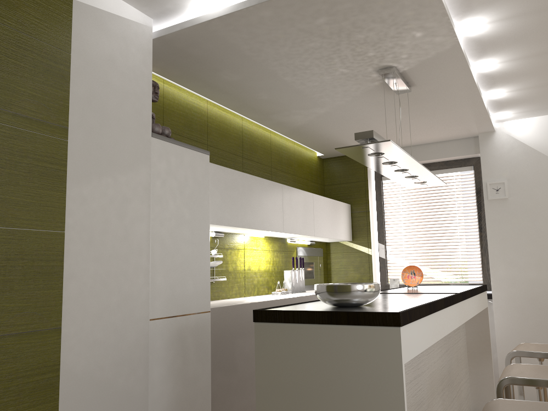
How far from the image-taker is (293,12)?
8.50 feet

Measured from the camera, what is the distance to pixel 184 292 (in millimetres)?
2829

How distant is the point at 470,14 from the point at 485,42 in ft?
1.42

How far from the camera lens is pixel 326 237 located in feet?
16.6

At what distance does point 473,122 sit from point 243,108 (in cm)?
223

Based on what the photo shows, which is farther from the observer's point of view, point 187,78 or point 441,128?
point 441,128

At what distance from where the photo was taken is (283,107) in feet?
13.4

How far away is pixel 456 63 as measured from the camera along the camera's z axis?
3296 millimetres

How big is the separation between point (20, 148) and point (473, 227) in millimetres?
4598

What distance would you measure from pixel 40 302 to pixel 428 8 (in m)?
2.37

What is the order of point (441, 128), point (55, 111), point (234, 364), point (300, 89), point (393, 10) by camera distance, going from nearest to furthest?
point (55, 111), point (393, 10), point (234, 364), point (300, 89), point (441, 128)

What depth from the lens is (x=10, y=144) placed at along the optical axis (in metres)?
1.97

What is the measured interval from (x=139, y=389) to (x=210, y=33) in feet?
6.46

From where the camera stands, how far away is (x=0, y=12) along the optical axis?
1982 millimetres

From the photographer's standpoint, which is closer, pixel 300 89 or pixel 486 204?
pixel 300 89

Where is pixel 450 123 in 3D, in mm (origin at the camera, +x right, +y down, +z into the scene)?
(1696, -790, 4658)

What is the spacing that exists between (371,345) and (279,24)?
1791 mm

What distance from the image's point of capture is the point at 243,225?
12.1 feet

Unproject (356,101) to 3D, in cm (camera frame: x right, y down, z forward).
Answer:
(68, -85, 400)

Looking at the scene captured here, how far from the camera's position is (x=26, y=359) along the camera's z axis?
6.41ft

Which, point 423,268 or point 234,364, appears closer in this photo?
point 234,364

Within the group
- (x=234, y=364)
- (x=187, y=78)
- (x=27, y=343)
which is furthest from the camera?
(x=187, y=78)

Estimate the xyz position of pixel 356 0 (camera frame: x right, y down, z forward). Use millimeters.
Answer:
(425, -1051, 2492)
